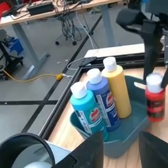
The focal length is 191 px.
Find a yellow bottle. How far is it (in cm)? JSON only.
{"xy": [117, 88], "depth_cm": 44.1}
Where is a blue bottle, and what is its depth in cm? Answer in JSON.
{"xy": [102, 101], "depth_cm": 41.7}
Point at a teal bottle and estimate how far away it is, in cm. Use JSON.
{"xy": [85, 109], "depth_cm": 38.5}
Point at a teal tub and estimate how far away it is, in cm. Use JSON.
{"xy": [120, 133], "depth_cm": 47.3}
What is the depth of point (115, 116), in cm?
46.0
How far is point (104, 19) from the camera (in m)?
2.27
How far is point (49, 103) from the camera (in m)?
2.14
